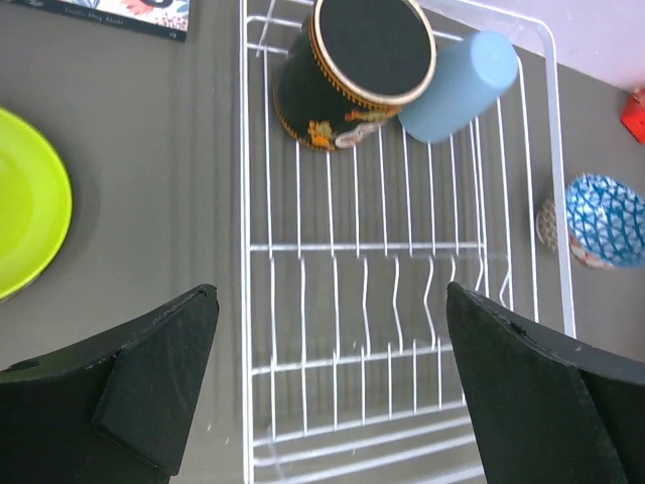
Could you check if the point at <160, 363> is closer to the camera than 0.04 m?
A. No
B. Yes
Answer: A. No
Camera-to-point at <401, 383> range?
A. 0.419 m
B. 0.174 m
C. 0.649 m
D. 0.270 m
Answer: A. 0.419 m
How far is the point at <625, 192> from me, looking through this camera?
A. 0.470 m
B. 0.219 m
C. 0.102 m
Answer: A. 0.470 m
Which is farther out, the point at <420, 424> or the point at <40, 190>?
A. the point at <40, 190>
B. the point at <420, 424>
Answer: B. the point at <420, 424>
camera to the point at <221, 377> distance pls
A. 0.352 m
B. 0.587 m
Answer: A. 0.352 m
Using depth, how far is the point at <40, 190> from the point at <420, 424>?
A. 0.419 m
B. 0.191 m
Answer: A. 0.419 m
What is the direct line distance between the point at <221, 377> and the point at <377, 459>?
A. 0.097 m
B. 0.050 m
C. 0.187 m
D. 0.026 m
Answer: C. 0.187 m
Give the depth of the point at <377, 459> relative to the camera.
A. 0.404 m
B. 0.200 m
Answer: A. 0.404 m
